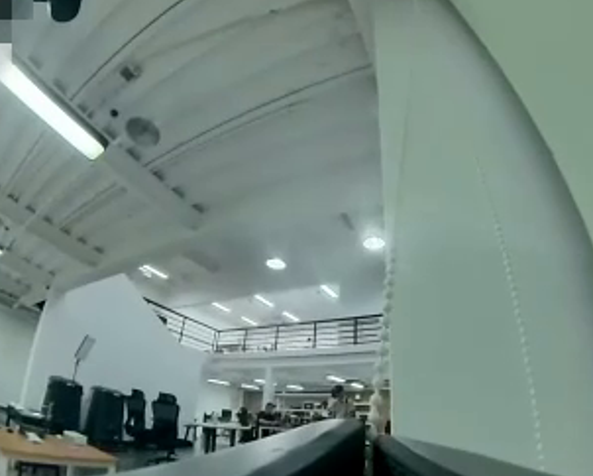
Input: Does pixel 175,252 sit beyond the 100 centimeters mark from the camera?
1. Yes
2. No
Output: 1
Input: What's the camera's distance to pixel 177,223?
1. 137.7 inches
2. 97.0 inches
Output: 2
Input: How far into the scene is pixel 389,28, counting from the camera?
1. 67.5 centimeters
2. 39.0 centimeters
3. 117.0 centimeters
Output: 1
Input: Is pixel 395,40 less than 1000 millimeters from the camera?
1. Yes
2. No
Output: 1
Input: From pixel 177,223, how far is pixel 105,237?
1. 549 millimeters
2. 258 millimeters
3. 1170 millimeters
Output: 3
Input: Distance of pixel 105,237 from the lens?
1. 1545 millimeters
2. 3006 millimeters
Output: 2
